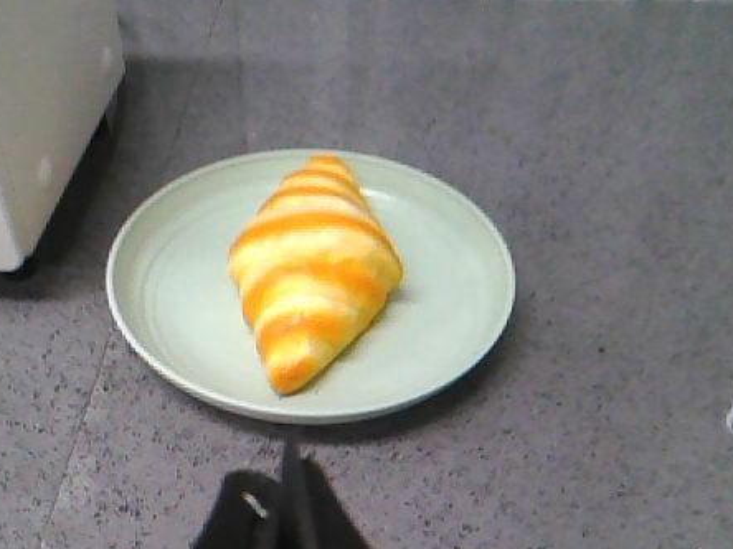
[request] To get to the plate at pixel [172, 290], must the bread move right or left in the picture?
[reply] left
[request] Do you think the bread is too wide for the gripper fingers if they open to 2.3 inches? (Y/N)
[reply] Y
